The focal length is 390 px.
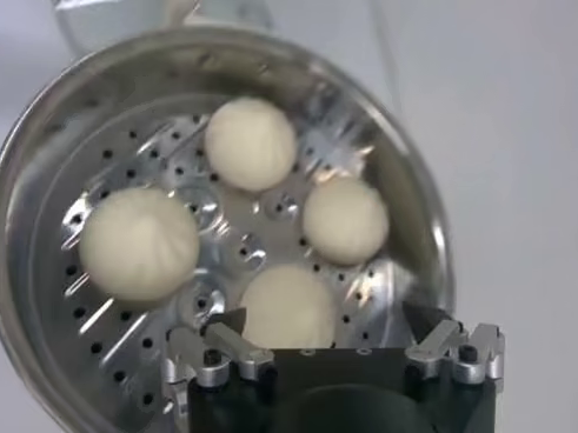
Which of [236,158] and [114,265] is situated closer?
[114,265]

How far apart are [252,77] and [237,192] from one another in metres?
0.095

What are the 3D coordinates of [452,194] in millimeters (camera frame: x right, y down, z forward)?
(235, -31, 549)

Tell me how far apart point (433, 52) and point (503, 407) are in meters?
0.516

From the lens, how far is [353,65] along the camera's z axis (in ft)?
2.080

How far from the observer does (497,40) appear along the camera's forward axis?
51.1cm

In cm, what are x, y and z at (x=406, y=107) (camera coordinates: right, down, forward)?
(19.0, -17.5, 62.0)

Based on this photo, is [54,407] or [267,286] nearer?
[54,407]

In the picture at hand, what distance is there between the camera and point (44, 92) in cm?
22.0

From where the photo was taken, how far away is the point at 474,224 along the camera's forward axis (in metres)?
0.519

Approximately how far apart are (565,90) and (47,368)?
21.05 inches

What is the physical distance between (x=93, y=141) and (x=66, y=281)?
103 mm

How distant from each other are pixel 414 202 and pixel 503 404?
30.7 cm

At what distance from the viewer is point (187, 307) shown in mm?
274

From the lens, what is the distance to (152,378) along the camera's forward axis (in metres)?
0.250

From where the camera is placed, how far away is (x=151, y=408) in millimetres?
243

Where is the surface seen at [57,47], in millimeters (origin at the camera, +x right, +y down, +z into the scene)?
(-271, -198, 471)

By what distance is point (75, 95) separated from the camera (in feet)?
0.788

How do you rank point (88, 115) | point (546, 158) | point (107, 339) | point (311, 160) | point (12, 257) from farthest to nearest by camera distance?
point (546, 158) > point (311, 160) > point (88, 115) > point (107, 339) > point (12, 257)

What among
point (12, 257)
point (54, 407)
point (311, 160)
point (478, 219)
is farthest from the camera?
point (478, 219)

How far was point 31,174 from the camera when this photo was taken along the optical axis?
0.231 metres

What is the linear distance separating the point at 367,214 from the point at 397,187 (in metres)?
0.045
